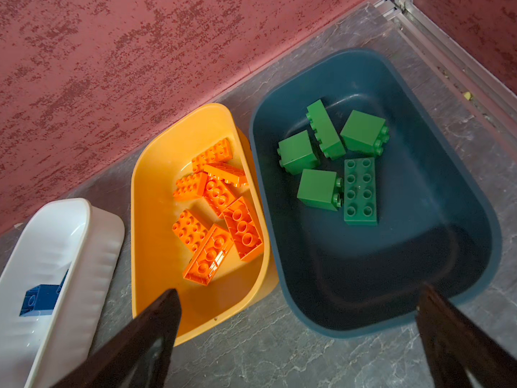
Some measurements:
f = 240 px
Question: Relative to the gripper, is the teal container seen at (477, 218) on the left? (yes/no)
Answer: No

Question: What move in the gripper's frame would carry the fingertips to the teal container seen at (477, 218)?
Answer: 134mm to the right / 23mm down / 77mm forward

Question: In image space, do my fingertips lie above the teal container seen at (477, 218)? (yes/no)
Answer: No

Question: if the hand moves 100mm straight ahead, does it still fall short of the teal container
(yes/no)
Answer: No

